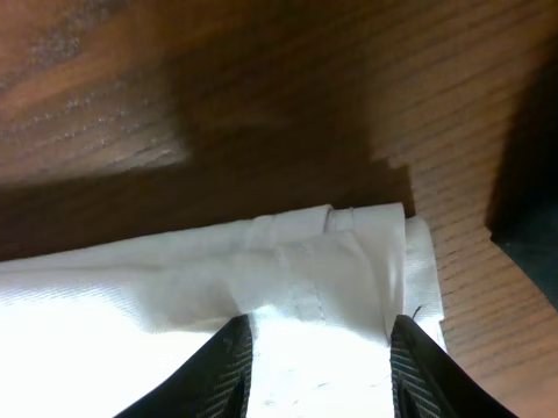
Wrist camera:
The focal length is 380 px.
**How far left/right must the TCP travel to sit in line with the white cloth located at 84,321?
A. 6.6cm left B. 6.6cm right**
A

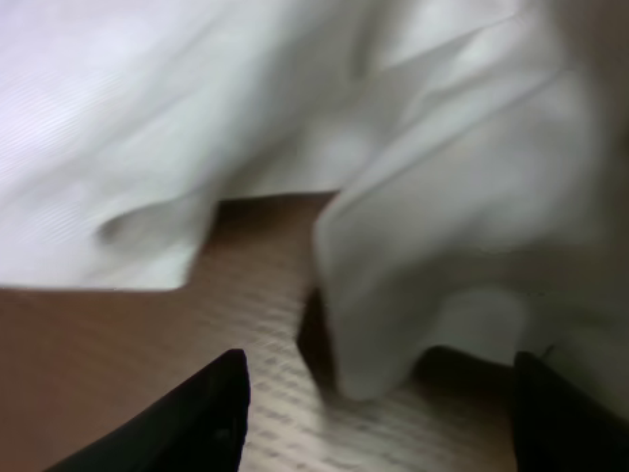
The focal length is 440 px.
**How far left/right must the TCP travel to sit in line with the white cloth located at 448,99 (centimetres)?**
1.5cm right

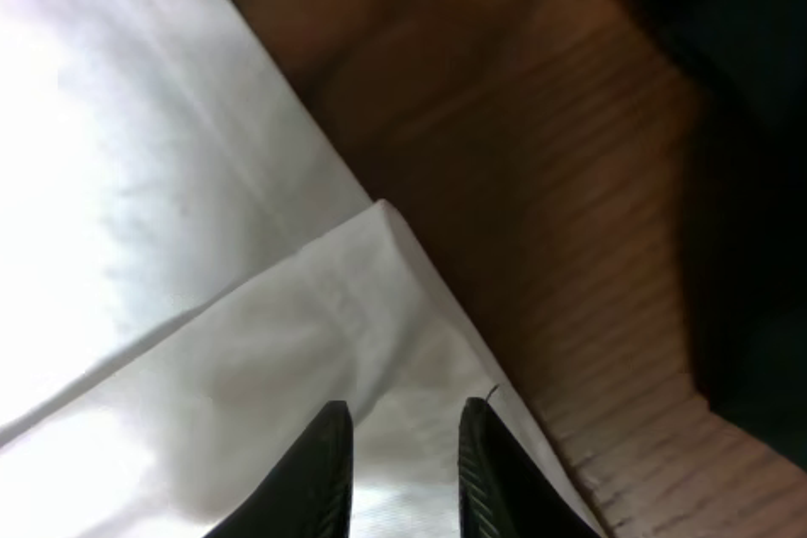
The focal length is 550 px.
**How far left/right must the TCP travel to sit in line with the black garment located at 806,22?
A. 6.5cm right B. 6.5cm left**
A

